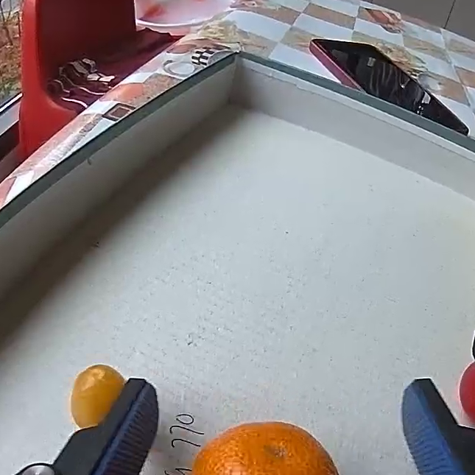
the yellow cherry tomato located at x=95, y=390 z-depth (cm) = 11.4
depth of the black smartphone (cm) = 35.8
